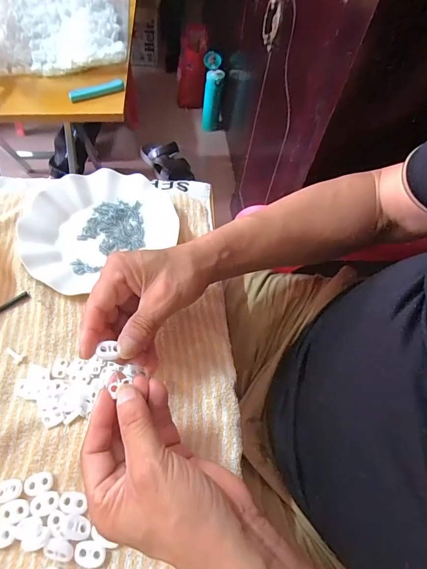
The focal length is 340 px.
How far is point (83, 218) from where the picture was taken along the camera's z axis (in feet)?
1.341

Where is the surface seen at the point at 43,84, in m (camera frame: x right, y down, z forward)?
(-0.321, -0.378, 0.590)

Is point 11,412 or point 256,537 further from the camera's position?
point 11,412

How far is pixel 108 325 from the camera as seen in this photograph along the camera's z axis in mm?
289

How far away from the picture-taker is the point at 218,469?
0.248 metres

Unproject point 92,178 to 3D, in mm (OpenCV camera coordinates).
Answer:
(-161, -140, 424)

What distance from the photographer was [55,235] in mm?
388

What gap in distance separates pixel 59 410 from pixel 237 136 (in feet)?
4.529

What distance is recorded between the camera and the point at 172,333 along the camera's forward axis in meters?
0.348

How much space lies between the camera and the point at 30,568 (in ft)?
0.772

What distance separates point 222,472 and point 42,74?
703 mm

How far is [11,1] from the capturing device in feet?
2.004

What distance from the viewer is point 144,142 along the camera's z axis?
5.004 feet

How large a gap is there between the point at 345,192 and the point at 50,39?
636mm

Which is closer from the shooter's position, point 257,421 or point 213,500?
point 213,500

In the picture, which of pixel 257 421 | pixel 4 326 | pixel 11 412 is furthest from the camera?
pixel 257 421

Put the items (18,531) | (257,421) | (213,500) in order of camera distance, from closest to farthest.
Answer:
(213,500) → (18,531) → (257,421)

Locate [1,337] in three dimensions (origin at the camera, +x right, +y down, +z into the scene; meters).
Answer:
(-0.218, 0.054, 0.320)

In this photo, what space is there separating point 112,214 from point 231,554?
0.345m

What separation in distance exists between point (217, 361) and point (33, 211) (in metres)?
0.281

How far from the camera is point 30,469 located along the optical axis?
266 millimetres

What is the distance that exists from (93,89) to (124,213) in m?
0.298

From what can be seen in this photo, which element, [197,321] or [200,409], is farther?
[197,321]
